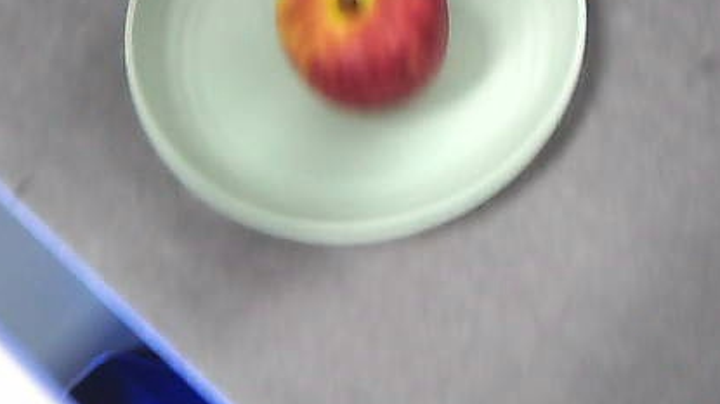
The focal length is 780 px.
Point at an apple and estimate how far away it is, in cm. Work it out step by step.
Pixel: (363, 13)
Edge pixels: (276, 15), (448, 15)
Apparent size = 448 − 276 = 172 px
Actual size ≈ 6.8 cm
Distance = focal length × actual size / apparent size = 780 × 6.8 / 172 = 30.8 cm
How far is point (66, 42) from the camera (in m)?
0.378
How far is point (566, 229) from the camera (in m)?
0.338
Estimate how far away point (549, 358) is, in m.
0.329
